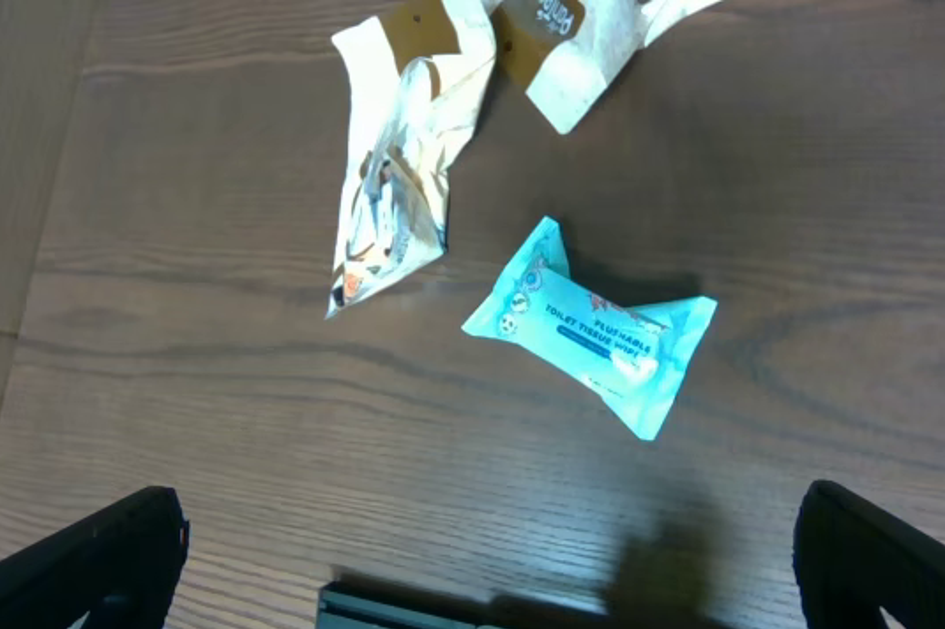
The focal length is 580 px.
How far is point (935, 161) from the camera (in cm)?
31.6
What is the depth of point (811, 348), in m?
0.32
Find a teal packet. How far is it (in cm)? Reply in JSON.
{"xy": [620, 347], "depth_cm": 30.9}
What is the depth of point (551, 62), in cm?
36.4
